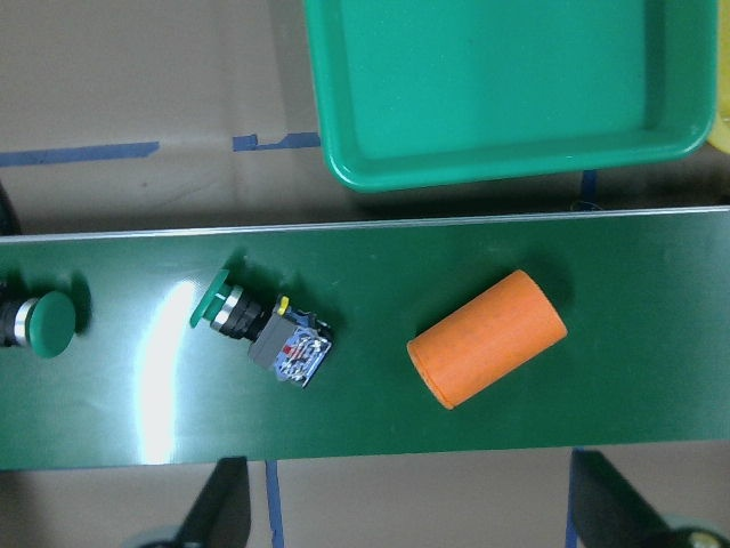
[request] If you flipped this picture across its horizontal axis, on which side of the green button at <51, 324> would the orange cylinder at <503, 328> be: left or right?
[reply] right
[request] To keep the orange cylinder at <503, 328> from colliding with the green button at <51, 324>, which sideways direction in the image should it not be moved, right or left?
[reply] left
